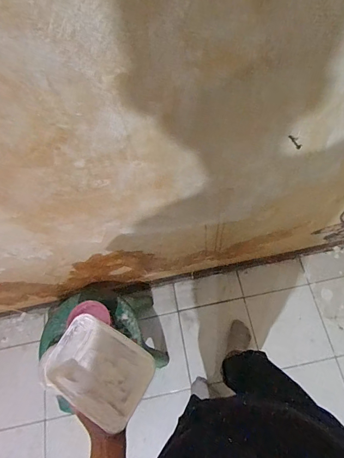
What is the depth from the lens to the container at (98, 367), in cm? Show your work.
Edge pixels: (49, 347), (138, 406)
Real span across the view ≈ 17.9 cm
Apparent span = √((138 - 49)² + (406 - 347)²) = 107 px
Focal length ≈ 320 px
Depth = focal length · real span / apparent span = 320 · 17.9 / 107 = 53.5 cm
